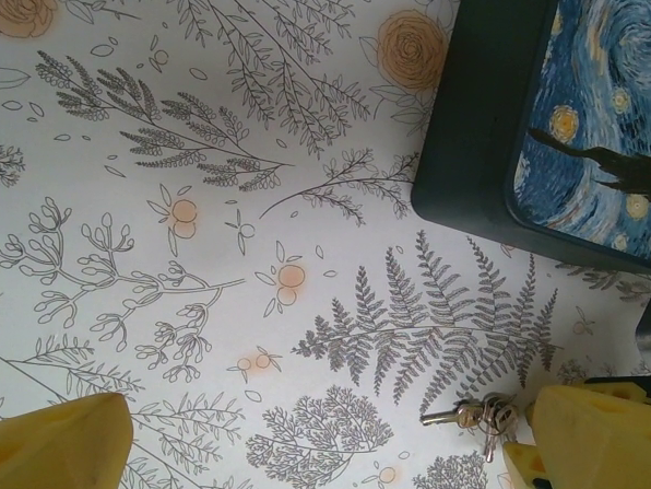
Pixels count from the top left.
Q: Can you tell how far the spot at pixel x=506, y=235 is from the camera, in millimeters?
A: 187 mm
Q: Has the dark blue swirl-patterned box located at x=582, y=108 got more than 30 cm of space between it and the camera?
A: No
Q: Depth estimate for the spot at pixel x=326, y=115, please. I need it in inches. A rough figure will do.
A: 8 in
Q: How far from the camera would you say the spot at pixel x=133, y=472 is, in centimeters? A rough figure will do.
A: 19 cm
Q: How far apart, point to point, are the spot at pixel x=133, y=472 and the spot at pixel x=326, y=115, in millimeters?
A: 190 mm
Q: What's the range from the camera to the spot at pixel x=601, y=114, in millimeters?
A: 158 mm
